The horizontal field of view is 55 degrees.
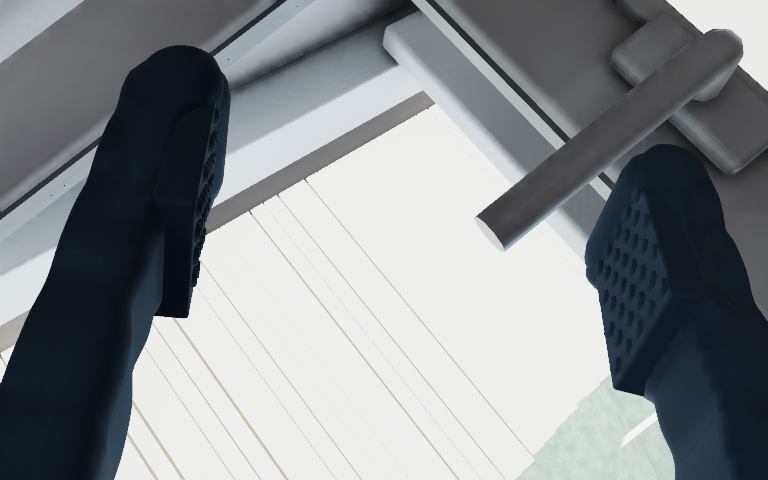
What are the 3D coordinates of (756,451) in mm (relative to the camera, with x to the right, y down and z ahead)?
(43, 24, 85)

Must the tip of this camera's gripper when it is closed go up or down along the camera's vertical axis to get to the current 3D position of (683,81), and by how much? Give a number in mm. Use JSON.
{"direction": "up", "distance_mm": 41}

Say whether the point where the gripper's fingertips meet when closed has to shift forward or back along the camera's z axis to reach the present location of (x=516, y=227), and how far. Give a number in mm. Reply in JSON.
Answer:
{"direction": "forward", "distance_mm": 111}

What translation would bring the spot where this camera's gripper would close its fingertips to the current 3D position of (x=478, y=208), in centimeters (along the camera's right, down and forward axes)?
(49.2, -15.3, 374.4)

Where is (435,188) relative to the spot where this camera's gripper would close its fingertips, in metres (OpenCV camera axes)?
(0.266, -0.260, 3.761)

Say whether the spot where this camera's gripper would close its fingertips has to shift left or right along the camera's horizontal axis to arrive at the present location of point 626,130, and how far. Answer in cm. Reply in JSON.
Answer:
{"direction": "right", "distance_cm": 7.5}

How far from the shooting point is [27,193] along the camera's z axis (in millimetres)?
340

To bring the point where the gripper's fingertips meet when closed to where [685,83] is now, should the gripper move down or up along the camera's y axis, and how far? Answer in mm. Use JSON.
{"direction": "up", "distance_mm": 41}

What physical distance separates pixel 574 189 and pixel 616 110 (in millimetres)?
31

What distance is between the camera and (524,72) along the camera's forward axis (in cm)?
31.8

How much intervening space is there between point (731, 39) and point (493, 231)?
0.352 feet

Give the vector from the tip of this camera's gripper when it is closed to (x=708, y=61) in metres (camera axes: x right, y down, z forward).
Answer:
(0.104, -0.048, 0.116)

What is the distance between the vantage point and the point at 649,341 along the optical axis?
109 mm

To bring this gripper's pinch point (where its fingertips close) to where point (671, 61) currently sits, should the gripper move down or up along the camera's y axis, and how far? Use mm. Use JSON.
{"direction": "up", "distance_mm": 49}

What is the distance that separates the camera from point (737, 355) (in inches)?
3.82

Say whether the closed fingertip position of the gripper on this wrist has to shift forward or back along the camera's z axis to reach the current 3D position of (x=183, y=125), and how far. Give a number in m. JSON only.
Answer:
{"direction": "back", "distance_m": 0.025}

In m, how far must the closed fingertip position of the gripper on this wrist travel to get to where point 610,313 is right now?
0.042

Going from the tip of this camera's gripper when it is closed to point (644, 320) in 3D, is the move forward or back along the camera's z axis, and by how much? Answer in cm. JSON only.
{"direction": "back", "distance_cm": 2.5}

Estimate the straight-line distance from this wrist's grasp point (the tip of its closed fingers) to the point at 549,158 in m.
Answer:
0.128

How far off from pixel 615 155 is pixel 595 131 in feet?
0.035
